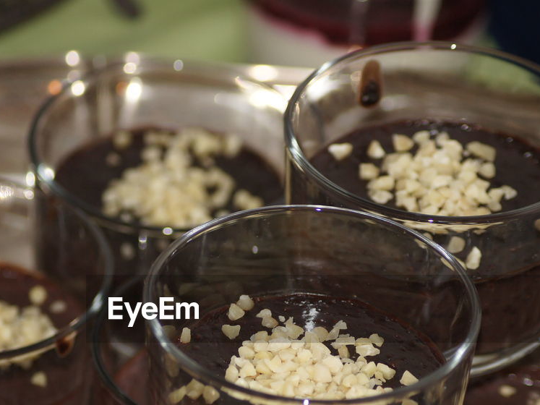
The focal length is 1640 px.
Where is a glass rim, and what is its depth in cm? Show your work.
Location: (293, 401)
Edges: (142, 296), (478, 326)
Apparent size = sqrt((478 - 142)**2 + (326 - 296)**2) = 337 px
Physical size ~ 7.9 cm
Depth = focal length * physical size / apparent size = 1640 * 7.9 / 337 = 38.4 cm
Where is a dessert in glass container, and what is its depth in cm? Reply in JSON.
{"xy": [308, 381], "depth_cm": 38.0}
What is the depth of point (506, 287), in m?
0.427
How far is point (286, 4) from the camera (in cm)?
68.7
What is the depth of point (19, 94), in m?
0.659
